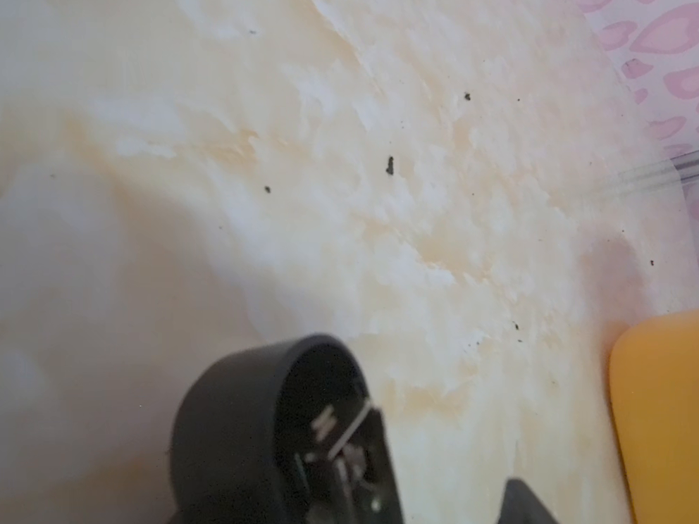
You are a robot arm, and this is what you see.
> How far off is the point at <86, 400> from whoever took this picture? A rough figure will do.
89 mm
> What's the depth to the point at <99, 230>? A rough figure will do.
95 mm
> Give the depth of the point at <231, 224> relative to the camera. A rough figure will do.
117 mm
